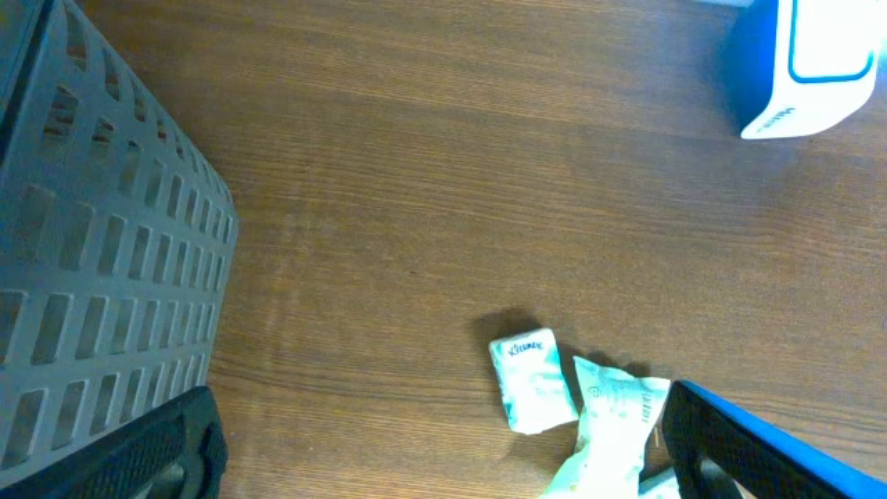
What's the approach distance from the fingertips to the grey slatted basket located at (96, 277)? roughly 105 millimetres
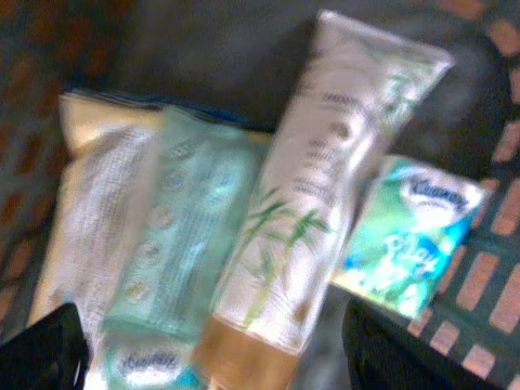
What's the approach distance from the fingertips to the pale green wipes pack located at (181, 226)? roughly 98 millimetres
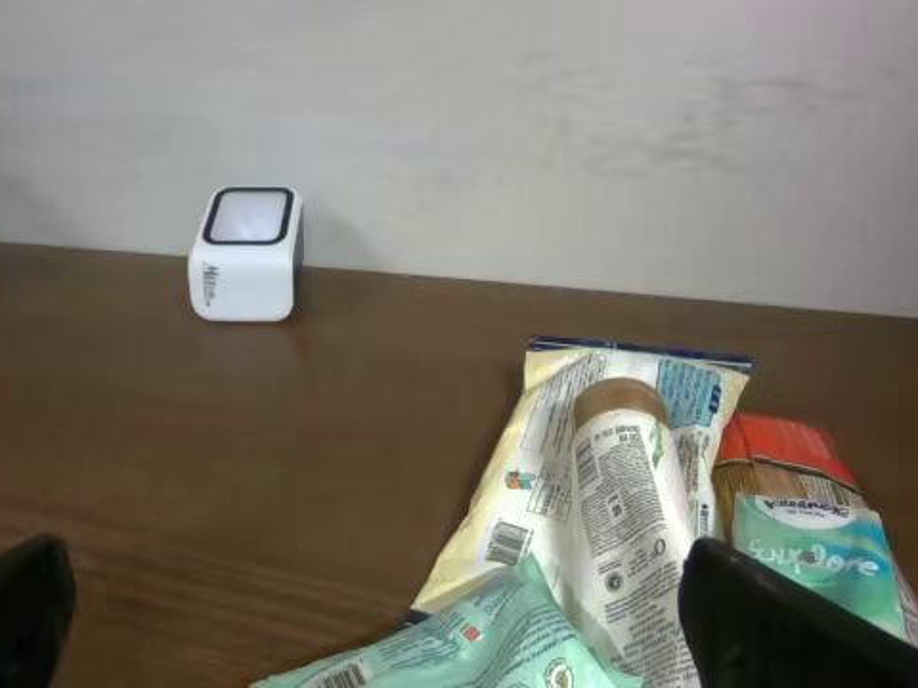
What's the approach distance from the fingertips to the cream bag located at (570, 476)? roughly 173 millimetres
